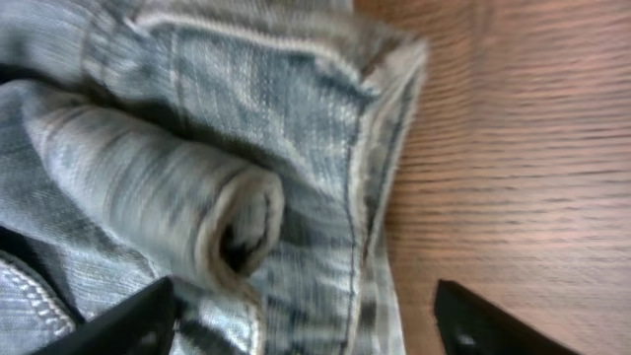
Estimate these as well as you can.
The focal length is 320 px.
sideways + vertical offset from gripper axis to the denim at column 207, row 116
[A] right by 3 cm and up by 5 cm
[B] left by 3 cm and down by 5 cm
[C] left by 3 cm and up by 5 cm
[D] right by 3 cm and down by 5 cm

C

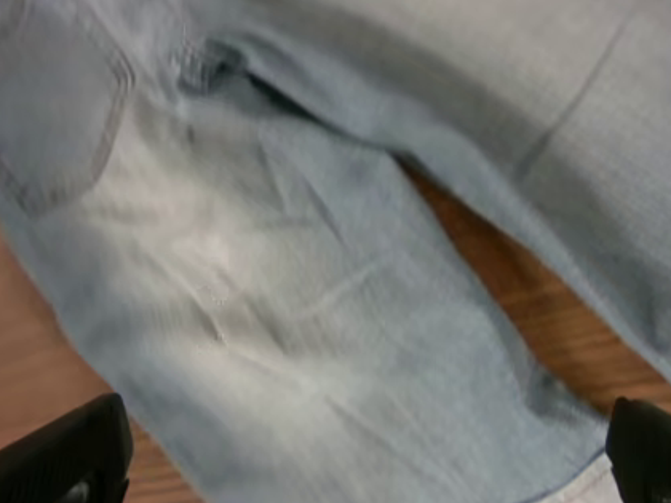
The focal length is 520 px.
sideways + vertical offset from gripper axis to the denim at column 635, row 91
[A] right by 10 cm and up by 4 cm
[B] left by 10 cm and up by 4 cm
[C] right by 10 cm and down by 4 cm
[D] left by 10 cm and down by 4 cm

A

